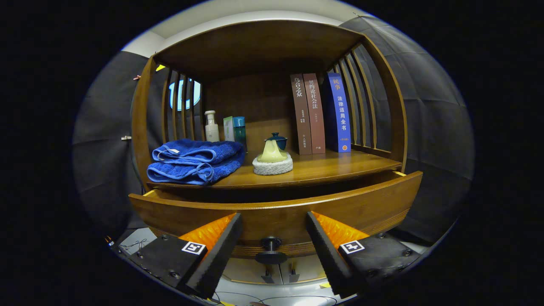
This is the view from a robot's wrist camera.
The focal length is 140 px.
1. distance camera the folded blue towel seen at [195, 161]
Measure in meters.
0.209
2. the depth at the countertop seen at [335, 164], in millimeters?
252
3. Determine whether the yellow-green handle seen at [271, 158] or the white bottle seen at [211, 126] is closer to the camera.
yellow-green handle
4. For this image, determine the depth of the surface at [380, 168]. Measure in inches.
7.5
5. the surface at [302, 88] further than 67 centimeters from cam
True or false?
false
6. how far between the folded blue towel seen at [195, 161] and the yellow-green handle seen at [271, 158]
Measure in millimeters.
131
